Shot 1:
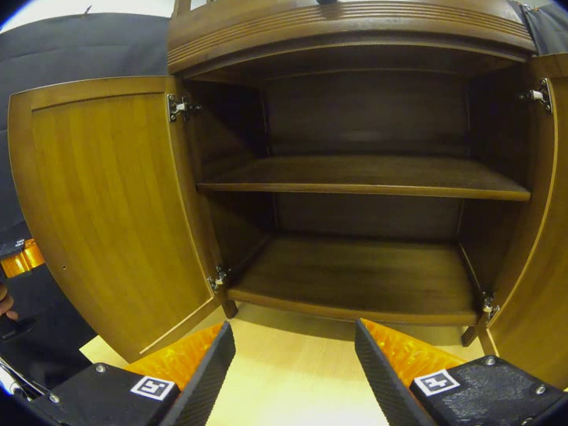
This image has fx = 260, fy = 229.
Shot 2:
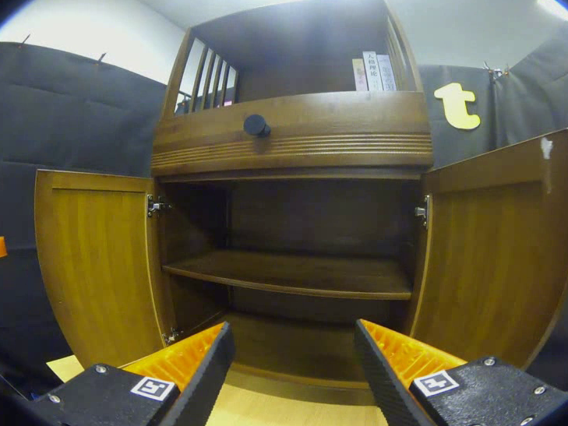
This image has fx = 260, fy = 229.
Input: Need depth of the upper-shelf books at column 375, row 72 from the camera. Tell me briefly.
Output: Estimated at 54.7cm.
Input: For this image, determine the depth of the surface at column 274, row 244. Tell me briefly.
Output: Somewhere near 75.0cm.
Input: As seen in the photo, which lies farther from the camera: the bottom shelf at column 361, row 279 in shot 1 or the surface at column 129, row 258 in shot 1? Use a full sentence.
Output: That would be the bottom shelf at column 361, row 279 in shot 1.
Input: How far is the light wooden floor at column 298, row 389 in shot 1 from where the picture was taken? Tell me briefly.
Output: Approximately 34.6cm.
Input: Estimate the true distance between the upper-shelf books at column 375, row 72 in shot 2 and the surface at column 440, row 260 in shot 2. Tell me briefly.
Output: Roughly 58.2cm in a straight line.
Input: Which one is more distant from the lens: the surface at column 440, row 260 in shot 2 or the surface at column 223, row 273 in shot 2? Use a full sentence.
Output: The farther one is the surface at column 223, row 273 in shot 2.
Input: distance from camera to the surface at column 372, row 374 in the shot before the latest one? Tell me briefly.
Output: About 9.6cm from the camera.
